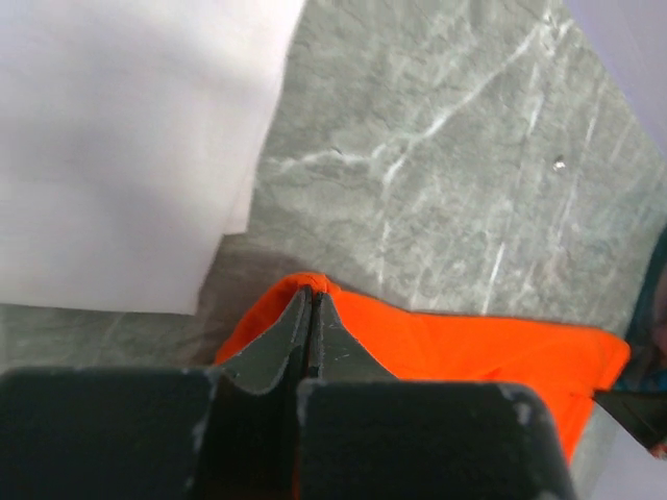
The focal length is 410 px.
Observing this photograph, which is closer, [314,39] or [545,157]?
[314,39]

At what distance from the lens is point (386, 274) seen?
238 mm

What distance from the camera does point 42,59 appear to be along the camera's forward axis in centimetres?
10.2

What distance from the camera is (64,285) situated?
4.95 inches

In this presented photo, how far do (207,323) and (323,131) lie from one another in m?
0.100

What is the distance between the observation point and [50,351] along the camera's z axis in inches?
5.55

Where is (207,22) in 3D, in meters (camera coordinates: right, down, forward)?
(-0.038, -0.070, 0.123)

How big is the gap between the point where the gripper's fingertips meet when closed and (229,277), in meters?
0.047

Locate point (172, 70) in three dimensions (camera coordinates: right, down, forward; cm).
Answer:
(-4.8, -5.5, 12.1)

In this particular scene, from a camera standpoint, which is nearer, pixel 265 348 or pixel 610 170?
pixel 265 348

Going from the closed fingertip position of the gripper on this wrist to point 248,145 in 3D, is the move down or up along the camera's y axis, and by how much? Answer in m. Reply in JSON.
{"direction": "up", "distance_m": 0.056}

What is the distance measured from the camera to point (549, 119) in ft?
0.999

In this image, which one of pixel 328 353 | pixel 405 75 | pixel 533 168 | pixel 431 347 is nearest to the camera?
pixel 328 353

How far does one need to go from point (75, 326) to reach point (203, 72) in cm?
9.9

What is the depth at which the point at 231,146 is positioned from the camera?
14.1cm

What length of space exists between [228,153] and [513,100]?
21.4 cm

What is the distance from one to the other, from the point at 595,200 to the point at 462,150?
23.5cm

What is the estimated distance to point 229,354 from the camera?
17.9cm

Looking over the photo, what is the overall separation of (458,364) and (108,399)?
11.28 inches

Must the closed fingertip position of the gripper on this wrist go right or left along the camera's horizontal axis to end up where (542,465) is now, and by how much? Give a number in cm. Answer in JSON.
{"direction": "right", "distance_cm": 2.1}

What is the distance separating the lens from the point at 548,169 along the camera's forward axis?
1.064 feet

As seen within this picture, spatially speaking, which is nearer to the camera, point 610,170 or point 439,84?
point 439,84

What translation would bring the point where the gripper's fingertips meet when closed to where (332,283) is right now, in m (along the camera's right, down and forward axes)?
(0.006, -0.001, 0.063)

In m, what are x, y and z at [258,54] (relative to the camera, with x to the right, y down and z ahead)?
(-0.025, -0.067, 0.136)

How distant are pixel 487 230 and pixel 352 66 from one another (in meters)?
0.163

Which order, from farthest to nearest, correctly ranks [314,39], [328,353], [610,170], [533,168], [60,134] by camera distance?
1. [610,170]
2. [533,168]
3. [314,39]
4. [60,134]
5. [328,353]

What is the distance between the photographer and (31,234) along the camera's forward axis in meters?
0.114
